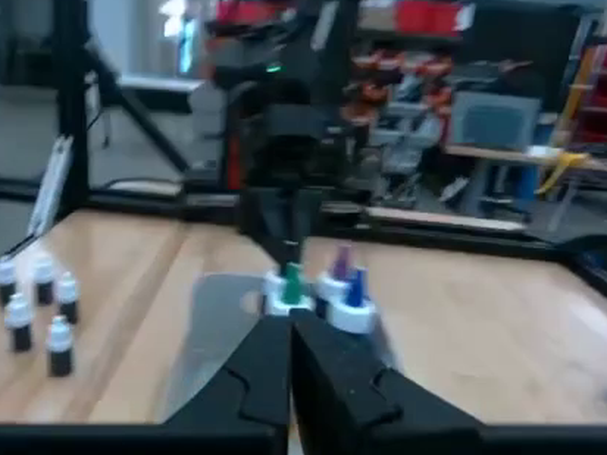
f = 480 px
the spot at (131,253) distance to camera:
57.3 centimetres.
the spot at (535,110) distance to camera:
209.7 centimetres.
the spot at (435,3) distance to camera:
200.1 centimetres.
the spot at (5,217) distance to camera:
239.2 centimetres.
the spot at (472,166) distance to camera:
238.2 centimetres.
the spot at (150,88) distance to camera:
309.9 centimetres.
